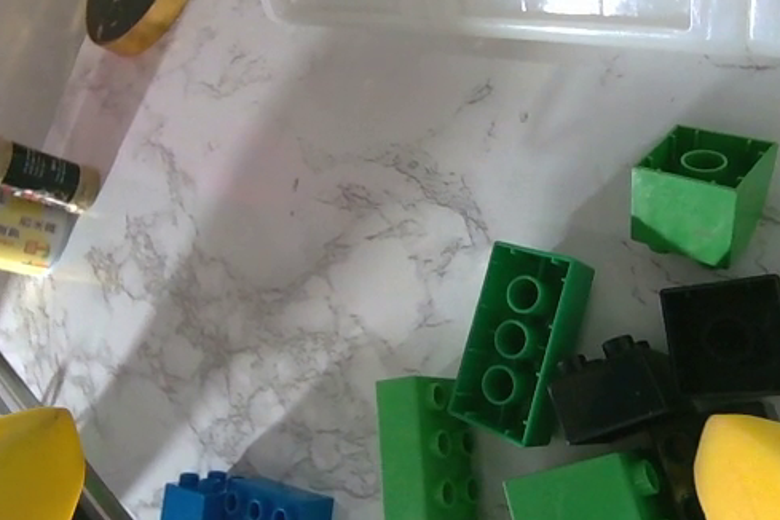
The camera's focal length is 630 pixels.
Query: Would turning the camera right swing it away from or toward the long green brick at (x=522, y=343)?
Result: toward
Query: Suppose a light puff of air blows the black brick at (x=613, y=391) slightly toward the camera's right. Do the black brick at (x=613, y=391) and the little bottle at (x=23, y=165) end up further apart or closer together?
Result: further apart
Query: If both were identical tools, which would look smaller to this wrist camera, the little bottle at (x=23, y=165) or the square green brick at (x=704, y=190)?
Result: the little bottle
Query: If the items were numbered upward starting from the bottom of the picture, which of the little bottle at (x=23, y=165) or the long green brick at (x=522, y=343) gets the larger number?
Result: the little bottle
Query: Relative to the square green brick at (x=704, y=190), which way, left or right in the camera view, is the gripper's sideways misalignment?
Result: left
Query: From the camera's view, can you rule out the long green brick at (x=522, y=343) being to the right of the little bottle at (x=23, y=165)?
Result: no
